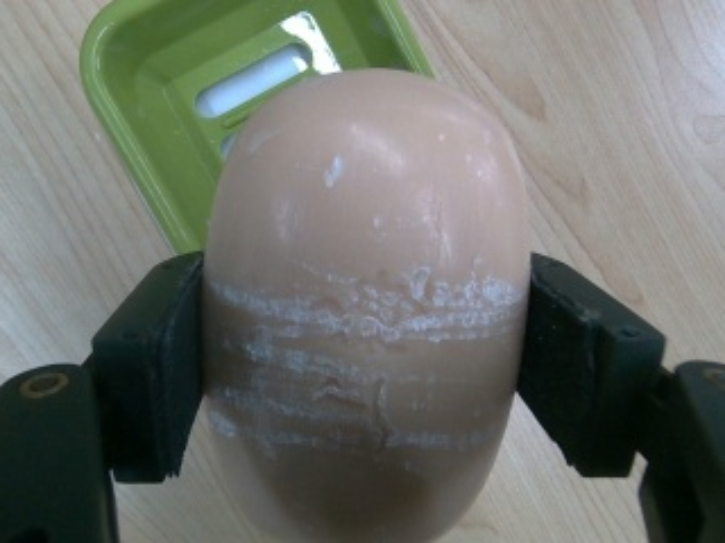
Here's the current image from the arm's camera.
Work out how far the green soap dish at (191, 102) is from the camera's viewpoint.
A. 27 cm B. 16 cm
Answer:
B.
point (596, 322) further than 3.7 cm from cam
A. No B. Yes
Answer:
B.
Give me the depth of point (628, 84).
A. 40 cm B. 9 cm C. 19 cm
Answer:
C.
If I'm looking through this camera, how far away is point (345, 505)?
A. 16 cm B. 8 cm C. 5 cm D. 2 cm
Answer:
B.
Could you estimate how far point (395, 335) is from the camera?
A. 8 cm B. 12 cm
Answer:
A.
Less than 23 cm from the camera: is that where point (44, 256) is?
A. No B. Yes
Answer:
B.
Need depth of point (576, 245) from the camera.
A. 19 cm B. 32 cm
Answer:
A.
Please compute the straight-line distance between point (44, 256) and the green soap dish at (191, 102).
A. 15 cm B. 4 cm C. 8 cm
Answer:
C.
